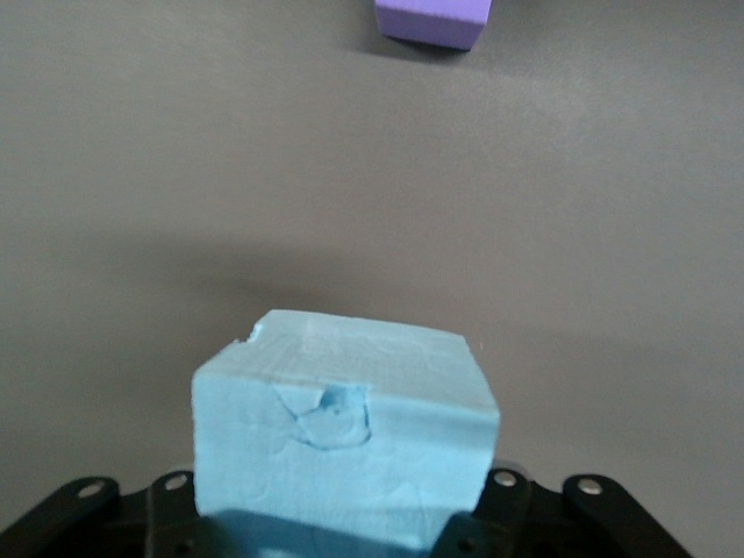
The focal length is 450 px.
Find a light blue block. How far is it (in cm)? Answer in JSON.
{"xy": [344, 427], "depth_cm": 8.5}
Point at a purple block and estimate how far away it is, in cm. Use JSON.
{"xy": [453, 23], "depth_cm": 25.4}
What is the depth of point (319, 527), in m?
0.090
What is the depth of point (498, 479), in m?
0.112
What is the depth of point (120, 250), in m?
0.345
